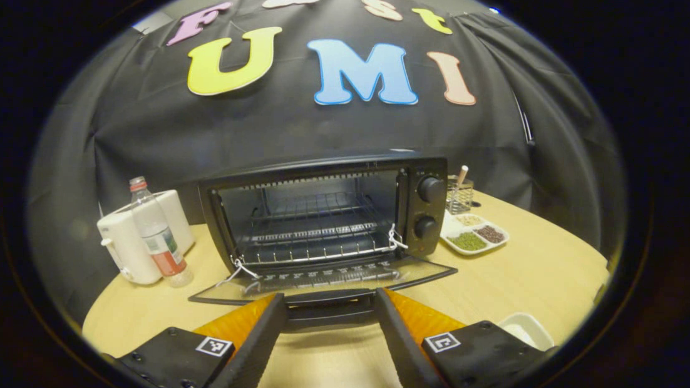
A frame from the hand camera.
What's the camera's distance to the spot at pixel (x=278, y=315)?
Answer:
Maybe 10.8cm.
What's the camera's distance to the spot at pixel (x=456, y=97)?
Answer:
Maybe 62.8cm.
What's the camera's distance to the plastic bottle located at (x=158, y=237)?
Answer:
Maybe 21.8cm.
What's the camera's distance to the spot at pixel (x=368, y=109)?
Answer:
Maybe 57.5cm.
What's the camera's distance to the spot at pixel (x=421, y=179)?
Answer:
Maybe 26.3cm.
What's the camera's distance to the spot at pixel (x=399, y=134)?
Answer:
Maybe 61.4cm.
